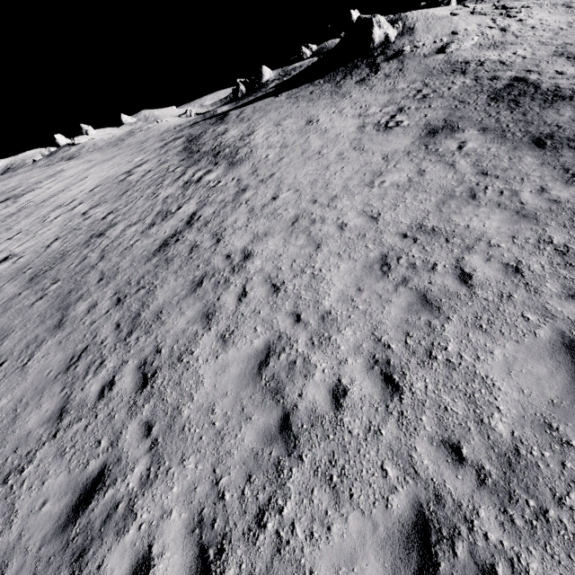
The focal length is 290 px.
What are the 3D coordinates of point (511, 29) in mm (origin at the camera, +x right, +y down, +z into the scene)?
(16568, -19092, 21250)

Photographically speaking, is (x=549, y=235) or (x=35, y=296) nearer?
(x=549, y=235)

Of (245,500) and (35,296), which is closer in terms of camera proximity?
(245,500)

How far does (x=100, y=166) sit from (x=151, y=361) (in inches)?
1078

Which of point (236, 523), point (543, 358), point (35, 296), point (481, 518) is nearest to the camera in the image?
point (481, 518)

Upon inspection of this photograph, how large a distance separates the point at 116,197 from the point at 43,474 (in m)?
16.8

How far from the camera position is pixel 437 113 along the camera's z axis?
575 inches

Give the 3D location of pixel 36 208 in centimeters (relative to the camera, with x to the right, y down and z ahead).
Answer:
(-1863, -583, 2133)

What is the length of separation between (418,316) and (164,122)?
4923 centimetres

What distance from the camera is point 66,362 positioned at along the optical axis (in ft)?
27.5

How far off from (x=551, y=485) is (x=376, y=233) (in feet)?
22.1

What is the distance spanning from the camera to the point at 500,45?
64.3 feet

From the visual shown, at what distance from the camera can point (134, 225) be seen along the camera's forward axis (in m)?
14.4

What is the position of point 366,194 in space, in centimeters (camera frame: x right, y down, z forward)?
(294, -348, 1077)

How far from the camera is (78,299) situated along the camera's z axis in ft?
35.4

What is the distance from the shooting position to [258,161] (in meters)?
16.4

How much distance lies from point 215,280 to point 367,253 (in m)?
4.85

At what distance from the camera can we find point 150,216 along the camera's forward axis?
48.1 feet

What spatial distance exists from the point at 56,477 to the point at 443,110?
2010 cm

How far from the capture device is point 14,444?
264 inches

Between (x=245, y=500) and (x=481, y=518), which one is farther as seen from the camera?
(x=245, y=500)

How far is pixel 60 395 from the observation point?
7.47m

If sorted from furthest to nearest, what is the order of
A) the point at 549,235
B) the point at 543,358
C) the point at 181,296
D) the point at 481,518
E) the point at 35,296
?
the point at 35,296 → the point at 181,296 → the point at 549,235 → the point at 543,358 → the point at 481,518
